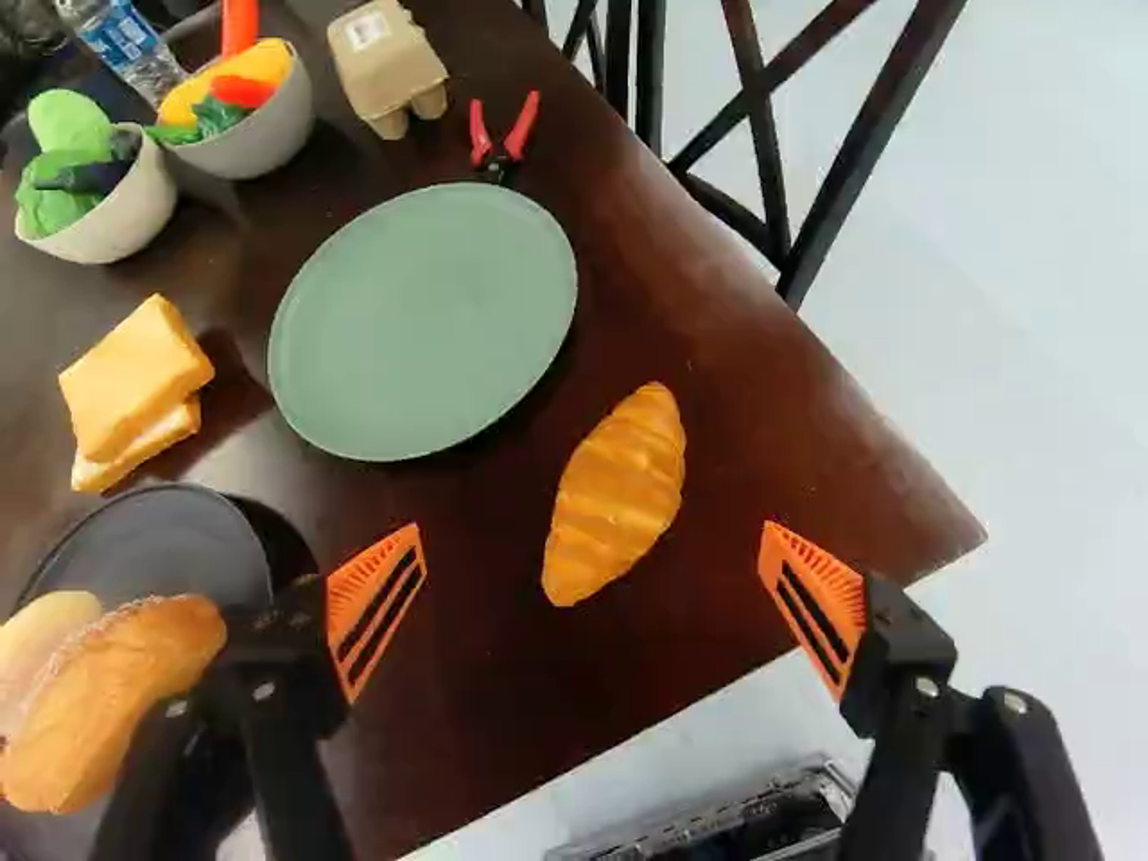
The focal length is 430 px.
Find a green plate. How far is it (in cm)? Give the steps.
Position in the image: (424, 318)
Opposite edges: (283, 414), (561, 229)
Size in the image = √((561 − 283)² + (414 − 229)²) = 334 px
Physical size ≈ 25.3 cm
Distance = focal length × physical size / size in the image = 430 × 25.3 / 334 = 32.6 cm
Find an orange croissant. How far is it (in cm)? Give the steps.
Position in the image: (619, 488)
Opposite edges: (544, 566), (682, 428)
Size in the image = √((682 − 544)² + (566 − 428)²) = 195 px
Physical size ≈ 11.2 cm
Distance = focal length × physical size / size in the image = 430 × 11.2 / 195 = 24.7 cm
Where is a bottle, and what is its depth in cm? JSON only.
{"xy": [126, 31], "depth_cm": 40.0}
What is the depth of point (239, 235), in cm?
43.1
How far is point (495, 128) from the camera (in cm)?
41.9
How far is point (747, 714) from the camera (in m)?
0.825
